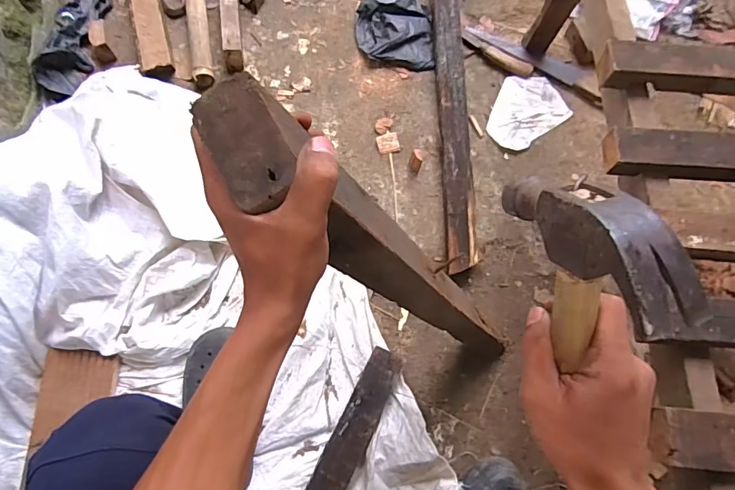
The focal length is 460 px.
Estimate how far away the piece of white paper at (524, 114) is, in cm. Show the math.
Edge pixels: (487, 134), (554, 86)
True size ≈ 18.7 cm
Size in pixels = √((554 − 487)² + (134 − 86)²) = 82 px
Distance = focal length × true size ÷ size in pixels = 460 × 18.7 ÷ 82 = 104.9 cm
